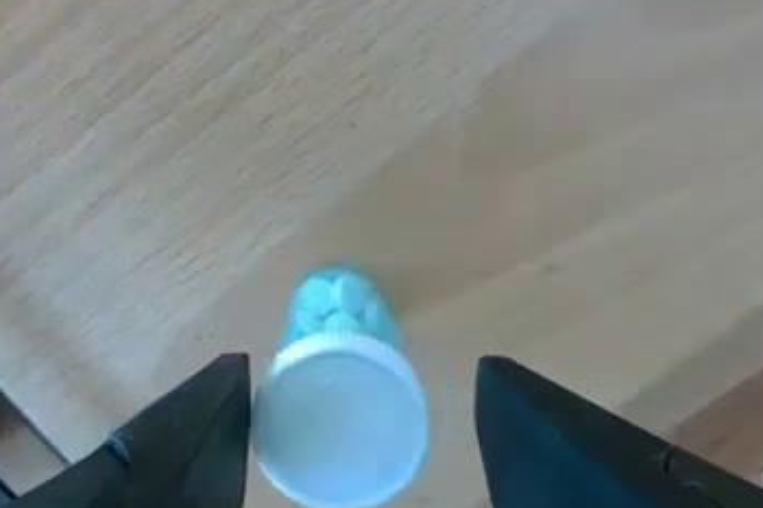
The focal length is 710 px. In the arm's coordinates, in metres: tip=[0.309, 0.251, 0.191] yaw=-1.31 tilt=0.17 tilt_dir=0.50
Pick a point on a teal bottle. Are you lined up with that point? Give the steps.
Teal bottle: at (336, 395)
Spot straight below the gripper: (377, 390)
Offset right in the picture ~ -0.006 m
Offset up in the picture ~ 0.004 m
Picture right, in the arm's axes = (cos(yaw), sin(yaw)) = (cos(-1.31), sin(-1.31)) = (0.258, -0.966)
Picture up, in the arm's axes = (-sin(yaw), cos(yaw)) = (0.966, 0.258)
Move = offset right * picture right + offset up * picture up = -0.006 * (0.258, -0.966) + 0.004 * (0.966, 0.258) = (0.002, 0.007) m
Goal = tip + move = (0.309, 0.251) + (0.002, 0.007) = (0.311, 0.258) m
Distance to move = sqrt(0.002**2 + 0.007**2) = 0.007 m
Lined up (within 0.02 m)? 0.007 < 0.02, so yes
